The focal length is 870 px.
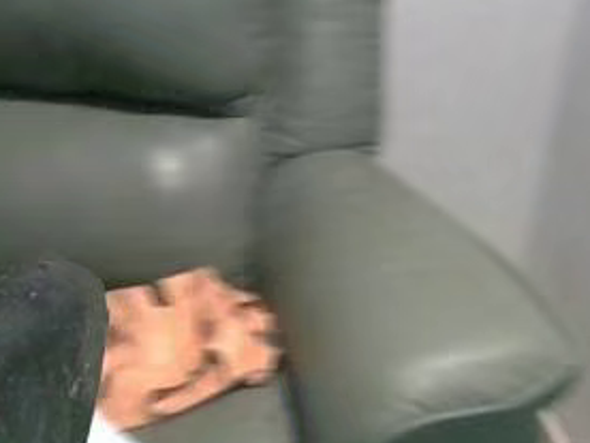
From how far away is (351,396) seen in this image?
0.759 metres

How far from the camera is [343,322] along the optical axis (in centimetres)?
82.6

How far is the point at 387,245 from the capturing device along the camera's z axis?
0.895 meters

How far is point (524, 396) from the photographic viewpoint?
28.97 inches

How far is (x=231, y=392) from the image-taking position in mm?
855

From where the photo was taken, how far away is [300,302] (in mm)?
898

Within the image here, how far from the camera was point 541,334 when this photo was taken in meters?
0.764

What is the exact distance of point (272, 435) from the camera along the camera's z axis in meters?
0.809

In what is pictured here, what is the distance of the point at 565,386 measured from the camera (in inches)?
29.63
